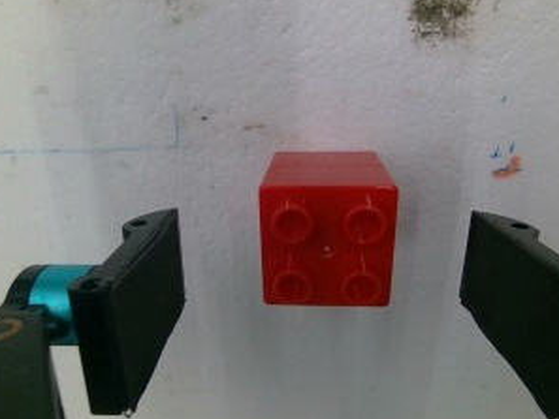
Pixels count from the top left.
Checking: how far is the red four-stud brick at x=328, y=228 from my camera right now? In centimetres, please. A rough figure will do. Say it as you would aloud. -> nine centimetres
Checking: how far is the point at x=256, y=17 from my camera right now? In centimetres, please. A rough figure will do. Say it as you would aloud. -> twelve centimetres
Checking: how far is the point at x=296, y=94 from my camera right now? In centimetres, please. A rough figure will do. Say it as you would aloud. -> twelve centimetres
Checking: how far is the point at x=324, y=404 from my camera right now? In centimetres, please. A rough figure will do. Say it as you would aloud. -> sixteen centimetres
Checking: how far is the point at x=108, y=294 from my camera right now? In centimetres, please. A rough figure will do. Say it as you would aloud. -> seven centimetres
